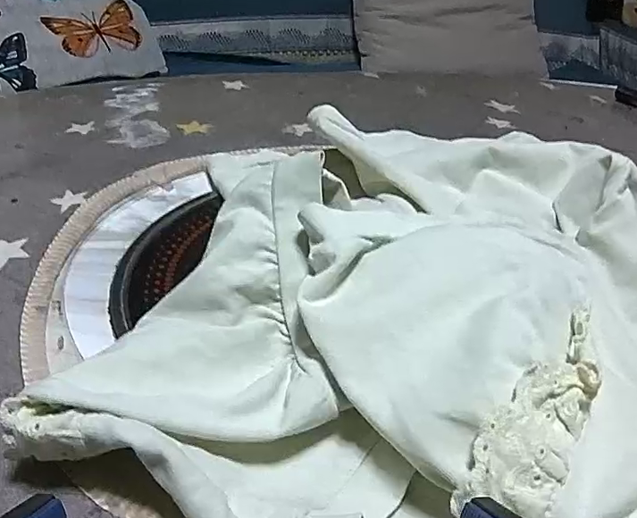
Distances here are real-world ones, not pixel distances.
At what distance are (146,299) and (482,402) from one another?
0.536 feet

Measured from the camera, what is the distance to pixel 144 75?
1536 mm

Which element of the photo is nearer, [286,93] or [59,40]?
[286,93]

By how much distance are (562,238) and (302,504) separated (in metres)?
0.190

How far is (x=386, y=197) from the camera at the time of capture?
345 millimetres

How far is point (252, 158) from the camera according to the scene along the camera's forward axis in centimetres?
41.3

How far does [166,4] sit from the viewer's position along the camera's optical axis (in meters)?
1.714

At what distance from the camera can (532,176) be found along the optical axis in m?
0.373

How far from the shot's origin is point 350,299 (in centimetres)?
23.6

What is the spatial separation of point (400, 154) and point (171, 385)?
0.220 metres

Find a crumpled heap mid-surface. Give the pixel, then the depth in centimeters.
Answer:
(425,326), 22.2 centimeters

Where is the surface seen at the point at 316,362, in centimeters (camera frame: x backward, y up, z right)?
(-22.2, -3.5, -0.1)

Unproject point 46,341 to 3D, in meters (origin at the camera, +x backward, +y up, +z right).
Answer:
(-0.254, -0.032, -0.111)

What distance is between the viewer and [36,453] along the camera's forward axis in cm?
18.5

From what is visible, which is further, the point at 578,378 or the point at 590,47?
the point at 590,47

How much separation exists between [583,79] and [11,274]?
2.005 m

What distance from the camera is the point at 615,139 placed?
53.7cm

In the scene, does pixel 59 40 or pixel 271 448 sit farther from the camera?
pixel 59 40
